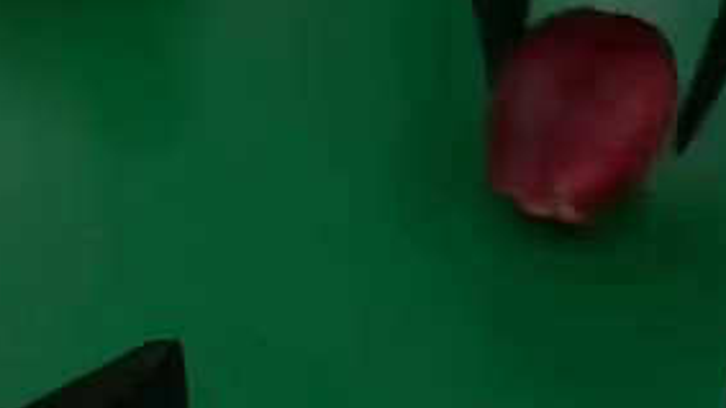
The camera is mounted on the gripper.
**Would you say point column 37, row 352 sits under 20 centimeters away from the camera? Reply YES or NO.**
NO

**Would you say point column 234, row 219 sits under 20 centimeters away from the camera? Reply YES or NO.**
NO

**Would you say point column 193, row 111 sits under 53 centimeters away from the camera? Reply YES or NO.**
YES

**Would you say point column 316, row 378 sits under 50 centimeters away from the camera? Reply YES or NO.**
YES

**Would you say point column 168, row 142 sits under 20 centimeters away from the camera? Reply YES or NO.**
NO

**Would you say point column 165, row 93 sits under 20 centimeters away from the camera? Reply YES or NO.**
NO

